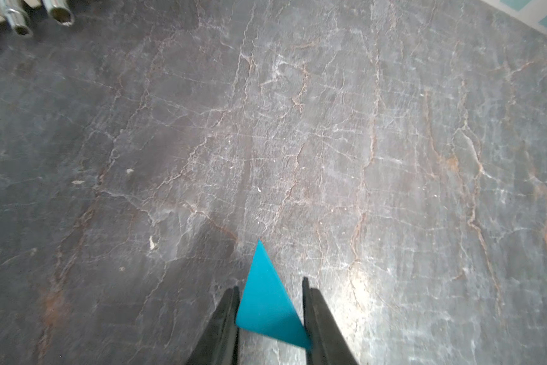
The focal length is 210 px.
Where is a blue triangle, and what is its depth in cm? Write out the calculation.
Position in the image: (266, 314)
Opposite edges: (236, 318), (286, 293)
Span in pixels = sqrt((286 - 236)^2 + (318 - 293)^2) = 56 px
Physical span: about 2.1 cm
Depth = focal length * physical span / span in pixels = 210 * 2.1 / 56 = 7.9 cm
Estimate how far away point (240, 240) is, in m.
0.135
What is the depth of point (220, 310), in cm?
8.0
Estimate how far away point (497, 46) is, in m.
0.224
